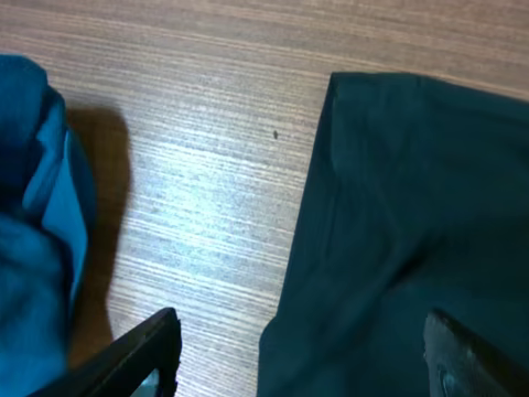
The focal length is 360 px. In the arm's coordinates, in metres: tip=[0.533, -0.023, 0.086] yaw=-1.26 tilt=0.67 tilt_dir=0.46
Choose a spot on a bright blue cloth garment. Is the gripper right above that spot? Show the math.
Bright blue cloth garment: pixel (23, 196)
Going straight down, the gripper lands at: (324, 300)
Offset right in the picture ~ -0.152 m
Offset up in the picture ~ 0.051 m
Picture right, in the arm's axes = (cos(yaw), sin(yaw)) = (cos(-1.26), sin(-1.26)) = (0.306, -0.952)
Picture up, in the arm's axes = (-sin(yaw), cos(yaw)) = (0.952, 0.306)
Move = offset right * picture right + offset up * picture up = -0.152 * (0.306, -0.952) + 0.051 * (0.952, 0.306) = (0.002, 0.160) m
Target = tip + move = (0.533, -0.023) + (0.002, 0.160) = (0.535, 0.137) m
Distance to move = sqrt(0.002**2 + 0.160**2) = 0.160 m
Lined up (within 0.02 m)? 0.160 >= 0.02, so no
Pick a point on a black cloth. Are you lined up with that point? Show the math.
Black cloth: pixel (478, 210)
Going straight down, the gripper lands at: (324, 300)
Offset right in the picture ~ 0.080 m
Offset up in the picture ~ 0.046 m
Picture right, in the arm's axes = (cos(yaw), sin(yaw)) = (cos(-1.26), sin(-1.26)) = (0.306, -0.952)
Picture up, in the arm's axes = (-sin(yaw), cos(yaw)) = (0.952, 0.306)
Move = offset right * picture right + offset up * picture up = 0.080 * (0.306, -0.952) + 0.046 * (0.952, 0.306) = (0.068, -0.062) m
Target = tip + move = (0.533, -0.023) + (0.068, -0.062) = (0.601, -0.085) m
Distance to move = sqrt(0.068**2 + (-0.062)**2) = 0.092 m
Lined up (within 0.02 m)? 0.092 >= 0.02, so no
